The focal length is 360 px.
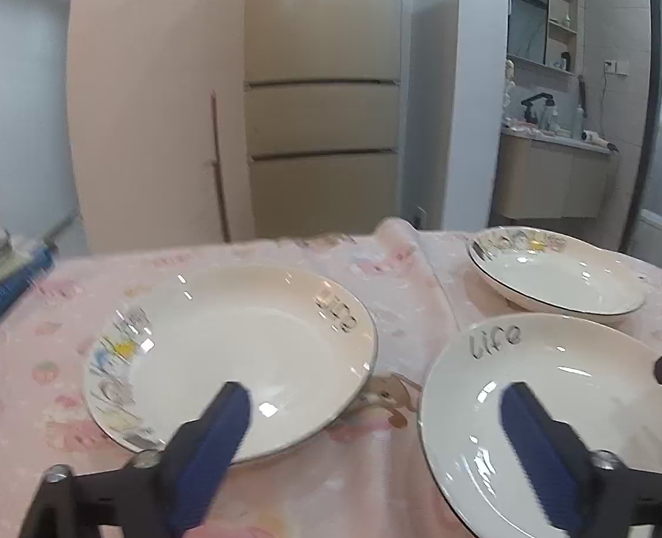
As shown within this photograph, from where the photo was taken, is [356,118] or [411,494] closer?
[411,494]

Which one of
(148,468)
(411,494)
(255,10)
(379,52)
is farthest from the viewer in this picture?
(379,52)

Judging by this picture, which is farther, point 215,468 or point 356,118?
point 356,118

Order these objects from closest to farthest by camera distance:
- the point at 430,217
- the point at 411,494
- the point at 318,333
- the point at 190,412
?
the point at 411,494 < the point at 190,412 < the point at 318,333 < the point at 430,217

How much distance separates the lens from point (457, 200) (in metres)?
1.414

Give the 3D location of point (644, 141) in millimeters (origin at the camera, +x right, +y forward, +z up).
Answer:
(1693, 1316, 753)

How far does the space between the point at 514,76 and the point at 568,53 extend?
497 mm

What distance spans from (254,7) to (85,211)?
1267 mm

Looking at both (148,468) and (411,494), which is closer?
(148,468)

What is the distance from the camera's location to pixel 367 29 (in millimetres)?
988

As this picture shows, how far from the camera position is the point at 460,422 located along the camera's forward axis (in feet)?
0.576

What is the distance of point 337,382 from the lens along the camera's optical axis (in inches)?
8.33

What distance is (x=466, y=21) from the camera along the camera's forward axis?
1070 millimetres

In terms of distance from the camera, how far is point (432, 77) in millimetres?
1353

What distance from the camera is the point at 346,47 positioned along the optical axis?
100.8cm

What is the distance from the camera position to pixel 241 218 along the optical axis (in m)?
1.473

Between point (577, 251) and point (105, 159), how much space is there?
5.935 ft

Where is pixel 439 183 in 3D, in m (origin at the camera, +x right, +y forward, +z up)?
(0.449, 1.427, 0.365)

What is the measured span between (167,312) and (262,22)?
1.042 m

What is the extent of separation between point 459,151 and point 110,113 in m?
1.566

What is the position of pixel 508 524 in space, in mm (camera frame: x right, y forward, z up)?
(82, 124, -123)

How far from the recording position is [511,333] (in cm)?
22.9

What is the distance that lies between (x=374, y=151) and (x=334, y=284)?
1010 millimetres
